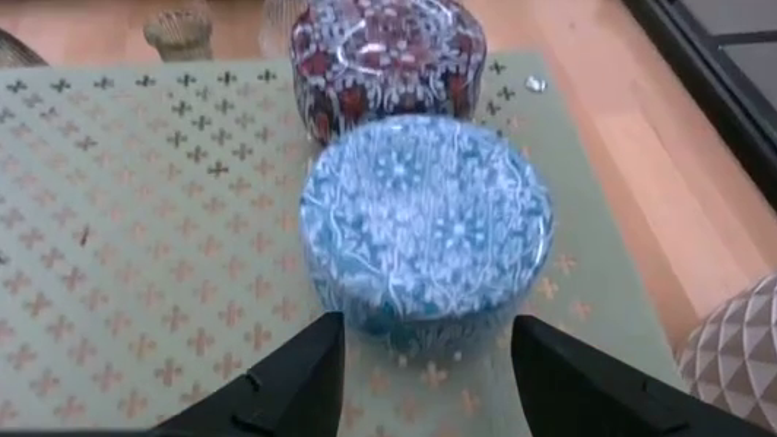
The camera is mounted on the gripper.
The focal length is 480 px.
1. Which way is the purple patterned holder @ (386, 47) from the gripper, left or right?
left
2. How far does the arm still need to advance before the fingertips are even with the purple patterned holder @ (386, 47)?
0.056 m
3. Tell the distance of the fingers tips to the blue patterned holder @ (428, 218).
0.028 m
4. In the gripper's frame of reference, is the purple patterned holder @ (386, 47) up or down from the jaws' axis, and how much?
0.065 m up
